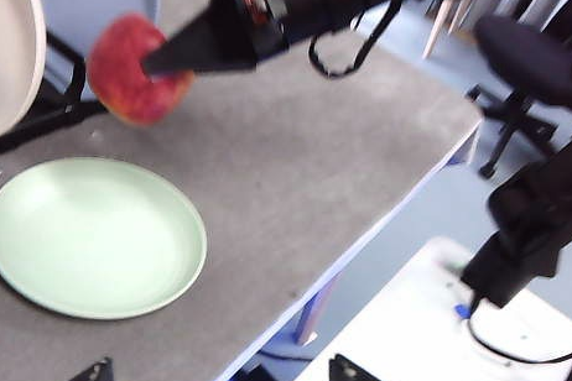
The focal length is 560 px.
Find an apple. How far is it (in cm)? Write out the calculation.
Pixel: (140, 99)
Edges: (100, 37), (172, 108)
Size in the image = sqrt((172 - 100)^2 + (108 - 37)^2) = 101 px
Real size ≈ 8.1 cm
Depth = focal length * real size / size in the image = 560 * 8.1 / 101 = 44.9 cm
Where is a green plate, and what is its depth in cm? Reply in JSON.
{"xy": [93, 236], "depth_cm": 53.8}
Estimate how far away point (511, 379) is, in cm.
56.5
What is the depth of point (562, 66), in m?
2.036
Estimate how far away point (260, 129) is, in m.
0.737
